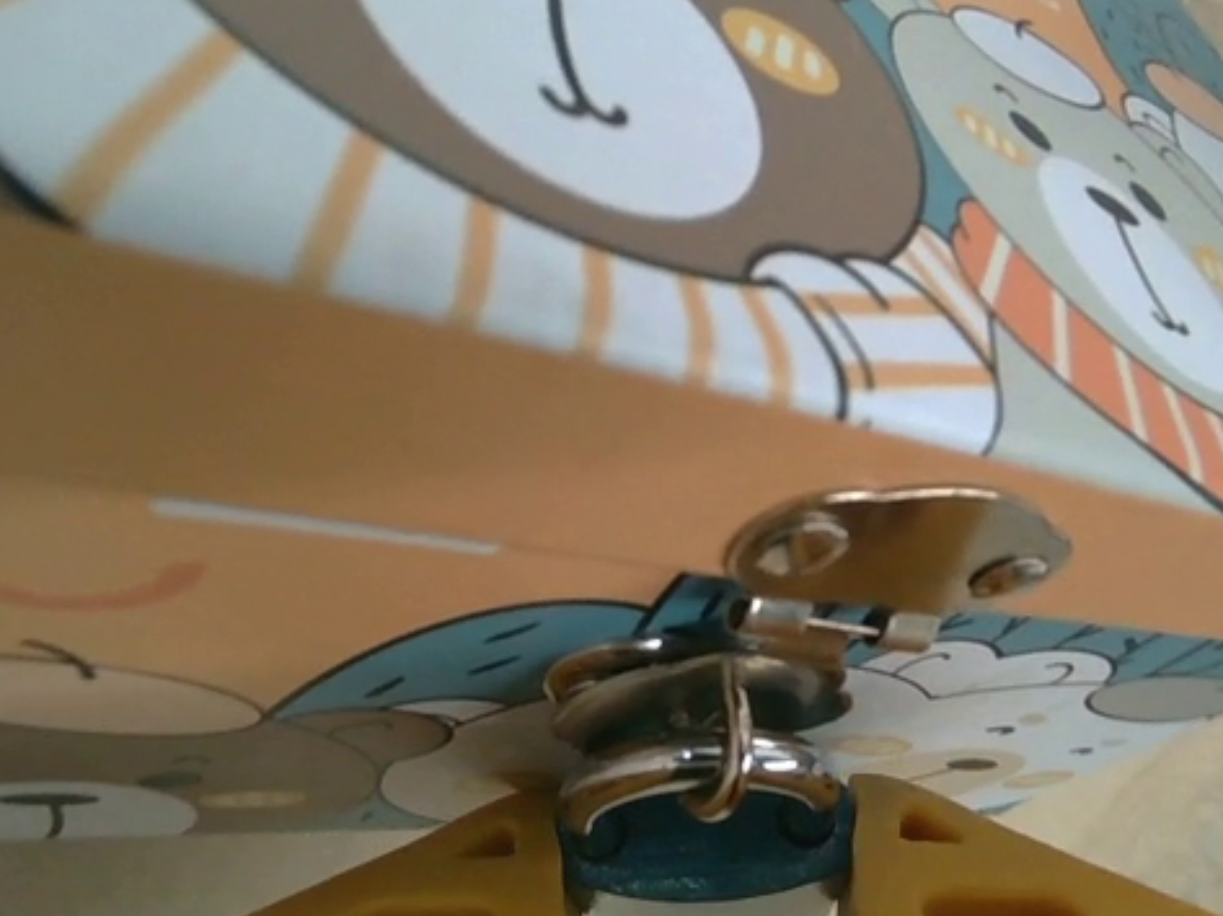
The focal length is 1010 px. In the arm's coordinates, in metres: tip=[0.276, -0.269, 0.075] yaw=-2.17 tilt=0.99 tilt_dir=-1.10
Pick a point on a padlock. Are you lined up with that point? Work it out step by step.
Padlock: at (709, 870)
Going straight down, the gripper lands at: (701, 835)
Gap right in the image ≈ -0.009 m
Gap up in the image ≈ -0.003 m
Image right, in the arm's axes = (cos(yaw), sin(yaw)) = (cos(-2.17), sin(-2.17)) = (-0.564, -0.826)
Image up, in the arm's axes = (-sin(yaw), cos(yaw)) = (0.826, -0.564)
Move = gap right × image right + gap up × image up = -0.009 × (-0.564, -0.826) + (-0.003) × (0.826, -0.564) = (0.003, 0.009) m
Target = tip + move = (0.276, -0.269) + (0.003, 0.009) = (0.279, -0.260) m
Distance to move = √(0.003² + 0.009²) = 0.009 m
Lined up (within 0.02 m)? 0.009 < 0.02, so yes
